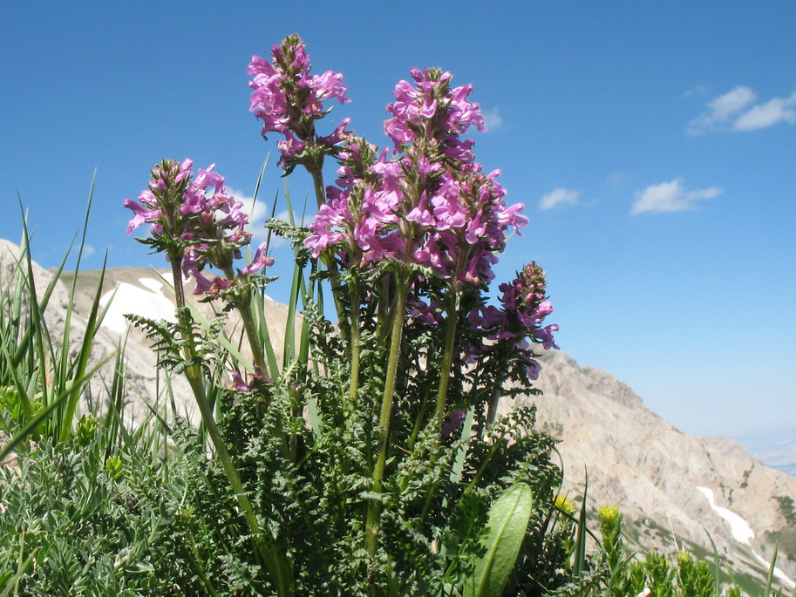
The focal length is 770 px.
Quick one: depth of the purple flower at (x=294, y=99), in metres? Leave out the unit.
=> 0.305
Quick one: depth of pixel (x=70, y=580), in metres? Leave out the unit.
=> 0.237
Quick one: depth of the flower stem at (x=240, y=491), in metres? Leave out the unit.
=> 0.234
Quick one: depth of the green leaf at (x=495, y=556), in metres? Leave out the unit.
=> 0.231
